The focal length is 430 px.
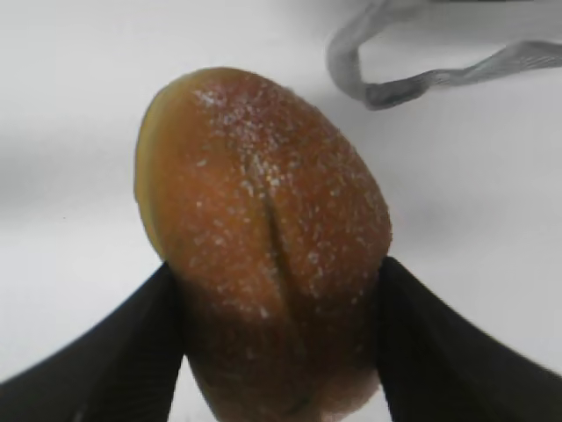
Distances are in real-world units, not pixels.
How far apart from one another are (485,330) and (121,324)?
1.051ft

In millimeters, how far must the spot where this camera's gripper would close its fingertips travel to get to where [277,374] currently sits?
25

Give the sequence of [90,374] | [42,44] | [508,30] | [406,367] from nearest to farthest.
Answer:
[90,374]
[406,367]
[42,44]
[508,30]

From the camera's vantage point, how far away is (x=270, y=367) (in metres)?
0.102

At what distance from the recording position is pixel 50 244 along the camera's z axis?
274 mm

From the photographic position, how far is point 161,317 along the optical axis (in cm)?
9.1

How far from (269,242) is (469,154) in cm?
26.1

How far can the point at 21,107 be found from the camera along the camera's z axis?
262 mm

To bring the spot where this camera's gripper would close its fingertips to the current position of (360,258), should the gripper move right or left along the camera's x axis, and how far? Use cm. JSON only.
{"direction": "right", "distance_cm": 2.0}

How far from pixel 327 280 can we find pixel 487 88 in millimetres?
270

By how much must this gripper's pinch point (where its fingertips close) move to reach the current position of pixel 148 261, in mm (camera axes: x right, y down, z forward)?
(-87, 18, 164)

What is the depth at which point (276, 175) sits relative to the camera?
99 millimetres

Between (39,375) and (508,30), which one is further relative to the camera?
(508,30)

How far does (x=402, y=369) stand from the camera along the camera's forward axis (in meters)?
0.092

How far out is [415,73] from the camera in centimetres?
30.2

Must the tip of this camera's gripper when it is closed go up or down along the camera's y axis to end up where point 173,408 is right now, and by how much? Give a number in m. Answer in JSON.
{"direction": "down", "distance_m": 0.121}

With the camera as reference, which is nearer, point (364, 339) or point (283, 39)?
point (364, 339)

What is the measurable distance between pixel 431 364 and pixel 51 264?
265mm

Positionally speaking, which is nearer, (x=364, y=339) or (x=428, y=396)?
(x=428, y=396)

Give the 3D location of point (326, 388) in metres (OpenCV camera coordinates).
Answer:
(0.011, 0.048, 0.107)

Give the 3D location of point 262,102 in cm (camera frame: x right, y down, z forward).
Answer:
(-0.5, -2.3, 10.8)

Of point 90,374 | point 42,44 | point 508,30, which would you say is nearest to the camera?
point 90,374

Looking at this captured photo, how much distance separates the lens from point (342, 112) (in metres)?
0.296

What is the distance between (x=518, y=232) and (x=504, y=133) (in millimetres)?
76

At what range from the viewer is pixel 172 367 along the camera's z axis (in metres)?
0.100

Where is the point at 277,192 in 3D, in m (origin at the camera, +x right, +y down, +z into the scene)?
(-0.001, -0.001, 0.098)
